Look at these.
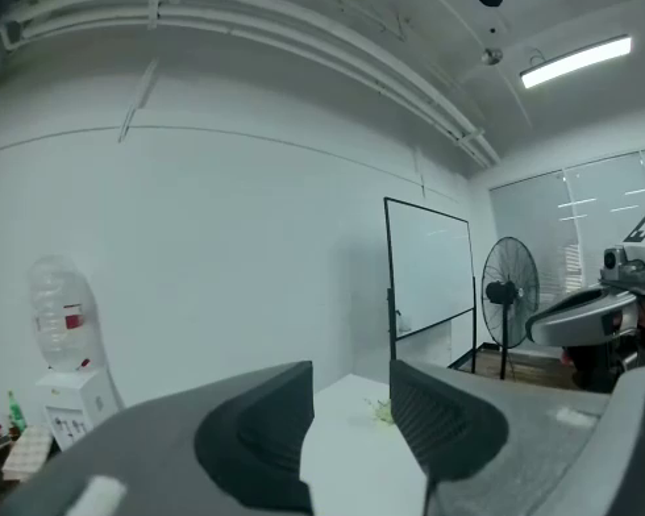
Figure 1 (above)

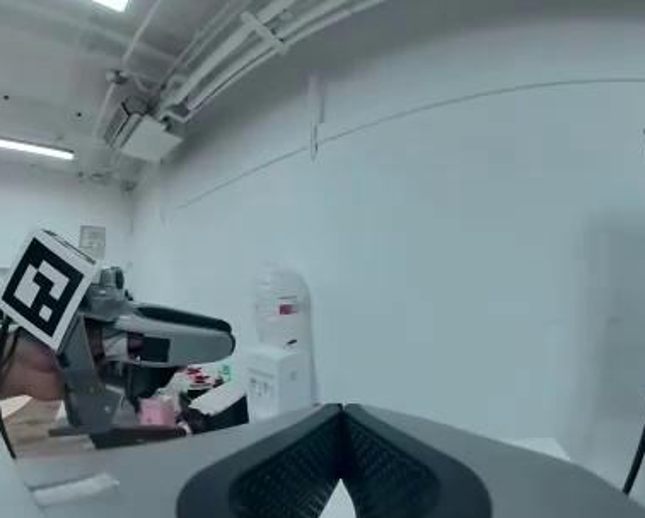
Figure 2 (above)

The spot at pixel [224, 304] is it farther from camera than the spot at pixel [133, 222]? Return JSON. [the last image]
{"value": false}
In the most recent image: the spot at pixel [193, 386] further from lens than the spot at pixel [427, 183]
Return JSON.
{"value": true}
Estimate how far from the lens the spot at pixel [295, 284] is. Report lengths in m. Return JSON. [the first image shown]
{"value_m": 1.15}
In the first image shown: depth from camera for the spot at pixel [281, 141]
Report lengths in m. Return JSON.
{"value_m": 1.21}
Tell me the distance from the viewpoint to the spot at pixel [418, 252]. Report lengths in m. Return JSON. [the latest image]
{"value_m": 1.14}
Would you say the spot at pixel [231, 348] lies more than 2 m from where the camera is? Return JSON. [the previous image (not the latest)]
{"value": false}
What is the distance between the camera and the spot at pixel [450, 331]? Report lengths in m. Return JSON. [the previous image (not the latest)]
{"value_m": 1.73}
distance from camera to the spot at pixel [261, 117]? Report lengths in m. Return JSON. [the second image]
{"value_m": 2.01}
